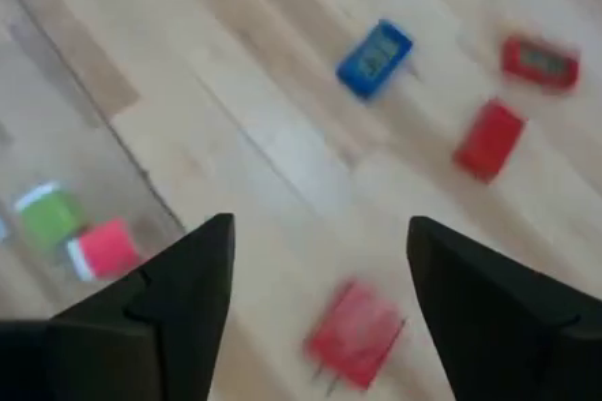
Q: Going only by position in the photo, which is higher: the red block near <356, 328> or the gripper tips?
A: the gripper tips
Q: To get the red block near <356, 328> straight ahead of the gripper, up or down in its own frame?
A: down
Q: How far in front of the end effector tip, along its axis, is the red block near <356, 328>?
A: 5.3 inches
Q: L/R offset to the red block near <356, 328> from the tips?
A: 1.5 inches to the right
